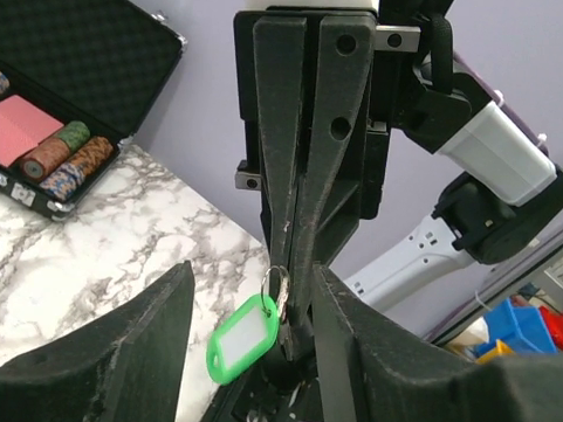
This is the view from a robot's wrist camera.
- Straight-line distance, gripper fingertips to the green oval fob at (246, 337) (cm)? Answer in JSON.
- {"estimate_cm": 3.2}
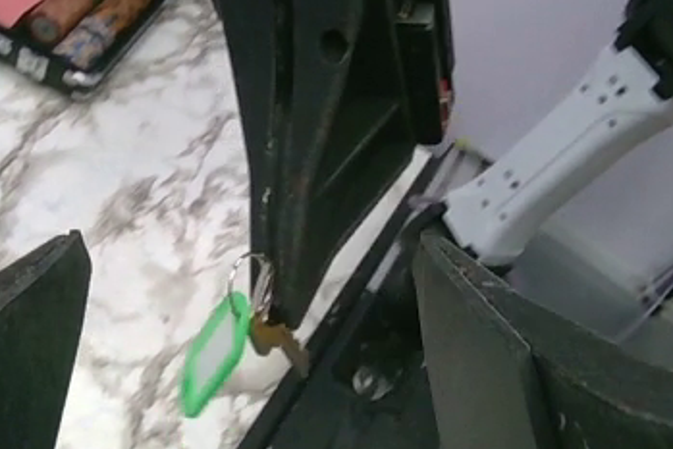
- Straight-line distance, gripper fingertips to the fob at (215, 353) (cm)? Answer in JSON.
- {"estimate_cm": 6.8}
